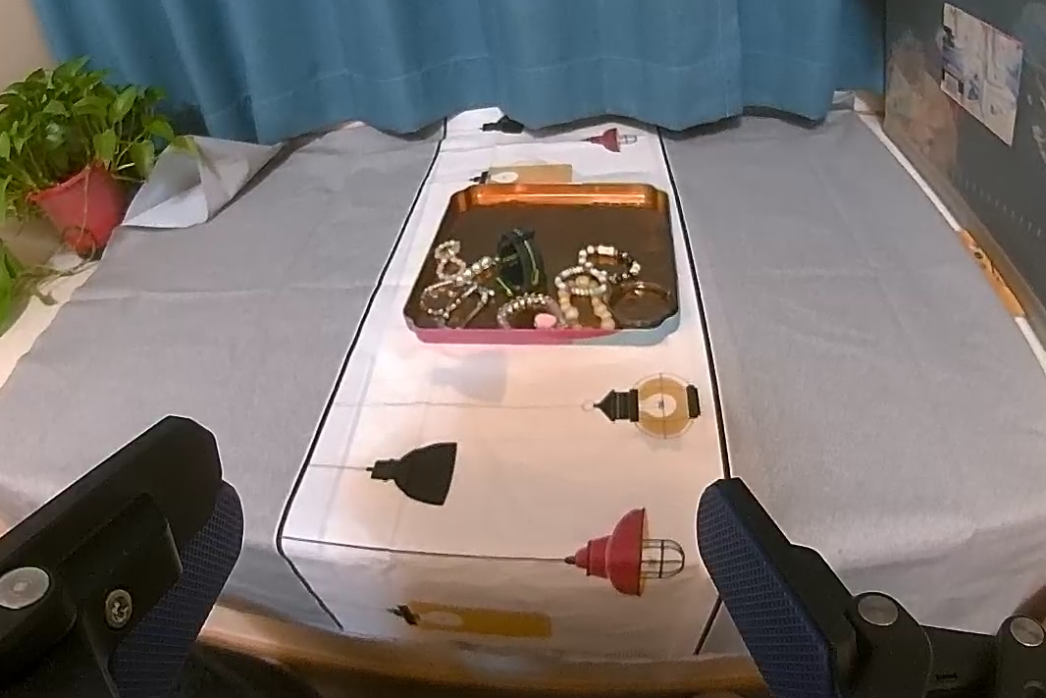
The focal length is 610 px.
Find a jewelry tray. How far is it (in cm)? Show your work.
Position in the image: (570, 216)
Endpoints: (422, 264), (675, 262)
Size in the image = sqrt((675 - 422)**2 + (264 - 262)**2) = 253 px
Actual size ~ 26.0 cm
Depth = focal length * actual size / size in the image = 610 * 26.0 / 253 = 62.7 cm
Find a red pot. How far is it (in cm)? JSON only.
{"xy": [84, 207], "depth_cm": 76.1}
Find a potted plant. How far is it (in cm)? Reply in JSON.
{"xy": [69, 140], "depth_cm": 72.1}
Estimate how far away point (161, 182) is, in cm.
82.8
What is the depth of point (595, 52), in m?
0.754
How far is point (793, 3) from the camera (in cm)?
64.2
